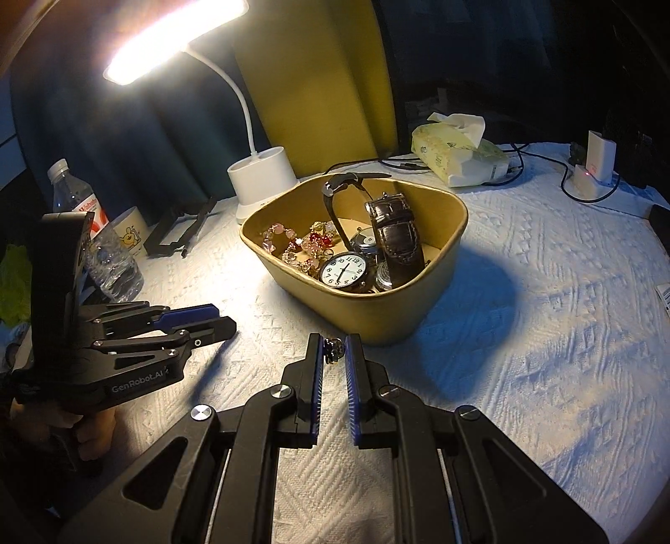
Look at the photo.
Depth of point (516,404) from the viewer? 9.8 cm
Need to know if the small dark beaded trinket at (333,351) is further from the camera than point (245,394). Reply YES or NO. NO
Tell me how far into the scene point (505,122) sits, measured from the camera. 34.0 cm
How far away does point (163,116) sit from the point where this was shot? 31.4 cm
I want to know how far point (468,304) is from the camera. 15.5 cm
